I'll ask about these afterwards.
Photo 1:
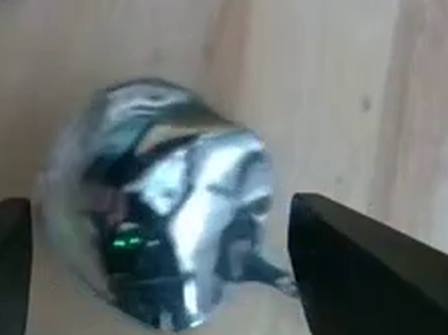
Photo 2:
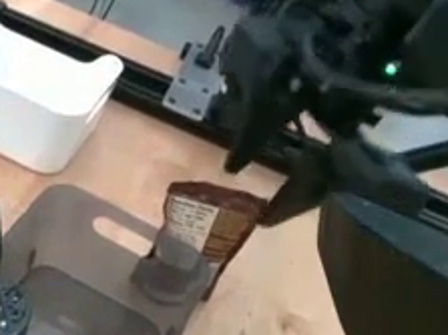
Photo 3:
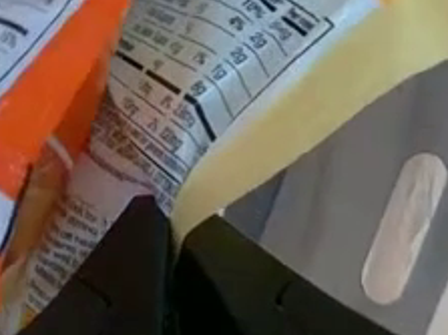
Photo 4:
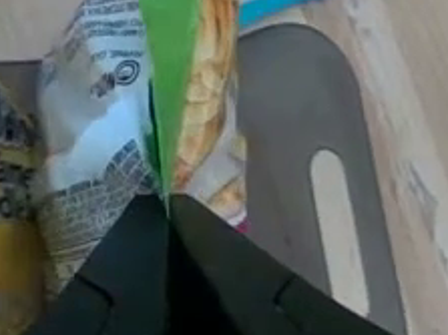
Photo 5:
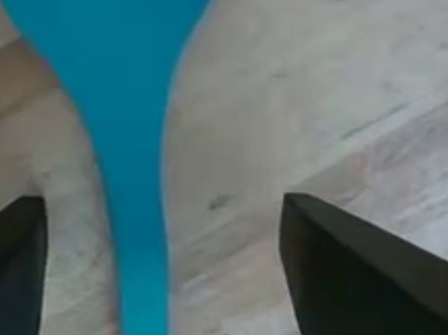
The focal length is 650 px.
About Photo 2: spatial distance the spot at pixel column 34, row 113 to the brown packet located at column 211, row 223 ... 19.0 centimeters
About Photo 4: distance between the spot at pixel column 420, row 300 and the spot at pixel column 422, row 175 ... 5.6 centimeters
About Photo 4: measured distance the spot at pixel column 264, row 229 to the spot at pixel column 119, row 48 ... 18.2 centimeters
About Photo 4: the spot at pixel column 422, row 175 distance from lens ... 32.3 centimeters
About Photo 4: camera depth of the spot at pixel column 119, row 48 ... 11.1 centimeters
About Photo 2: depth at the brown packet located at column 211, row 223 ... 51.3 centimeters
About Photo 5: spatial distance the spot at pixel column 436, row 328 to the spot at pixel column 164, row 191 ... 4.7 centimeters
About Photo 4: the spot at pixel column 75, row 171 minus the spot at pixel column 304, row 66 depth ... -18.9 centimeters
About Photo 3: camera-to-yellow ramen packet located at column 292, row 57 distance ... 10.1 centimeters
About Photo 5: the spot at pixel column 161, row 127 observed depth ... 10.1 centimeters
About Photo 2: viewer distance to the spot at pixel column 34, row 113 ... 56.8 centimeters
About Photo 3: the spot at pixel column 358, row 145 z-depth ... 27.8 centimeters
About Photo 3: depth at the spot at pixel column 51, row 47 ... 8.4 centimeters
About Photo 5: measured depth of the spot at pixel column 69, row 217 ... 10.2 centimeters
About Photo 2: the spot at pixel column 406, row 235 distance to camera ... 9.4 centimeters
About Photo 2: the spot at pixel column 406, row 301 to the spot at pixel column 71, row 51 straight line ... 74.2 centimeters
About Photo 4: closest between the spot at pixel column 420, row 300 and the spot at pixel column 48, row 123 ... The spot at pixel column 48, row 123
